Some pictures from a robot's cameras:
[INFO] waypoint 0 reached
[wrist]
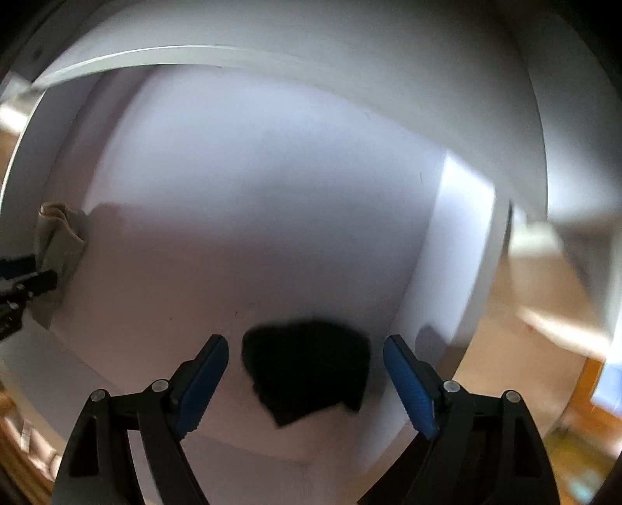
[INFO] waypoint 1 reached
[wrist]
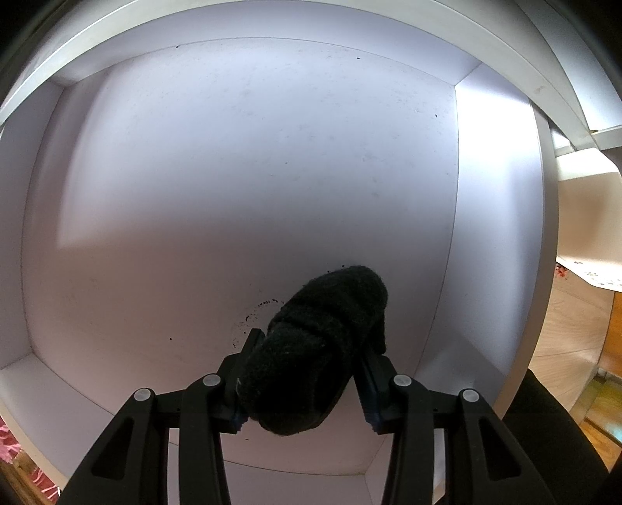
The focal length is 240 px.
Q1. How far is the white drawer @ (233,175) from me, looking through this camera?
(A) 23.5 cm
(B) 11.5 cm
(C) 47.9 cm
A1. B

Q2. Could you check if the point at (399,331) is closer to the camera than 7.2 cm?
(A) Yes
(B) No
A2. B

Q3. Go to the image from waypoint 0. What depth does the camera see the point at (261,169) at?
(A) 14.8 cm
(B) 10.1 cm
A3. A

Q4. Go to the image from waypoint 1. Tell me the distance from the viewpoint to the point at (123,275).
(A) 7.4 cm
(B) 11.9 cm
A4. B

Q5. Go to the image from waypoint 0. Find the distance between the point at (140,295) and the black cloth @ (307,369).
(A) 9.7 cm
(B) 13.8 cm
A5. B

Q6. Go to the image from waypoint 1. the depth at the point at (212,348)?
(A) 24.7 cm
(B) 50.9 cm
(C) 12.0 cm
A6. C

